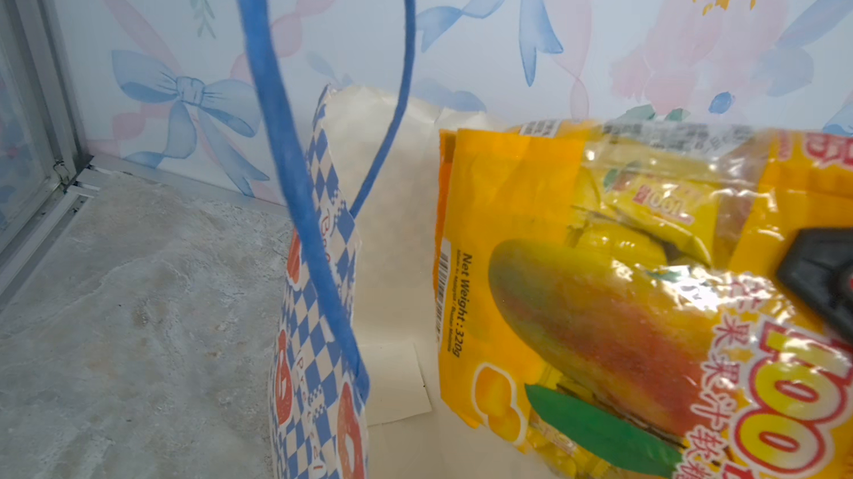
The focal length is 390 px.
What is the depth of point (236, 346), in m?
0.379
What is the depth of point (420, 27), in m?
0.402
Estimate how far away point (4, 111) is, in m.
0.372
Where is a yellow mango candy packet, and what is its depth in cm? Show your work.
Position in the image: (651, 327)
Endpoints: (562, 474), (751, 130)
Size in pixels = √((751 - 562)² + (474 - 130)²) = 393 px
Real size ≈ 12.8 cm
Depth = focal length · real size / size in pixels = 390 · 12.8 / 393 = 12.7 cm
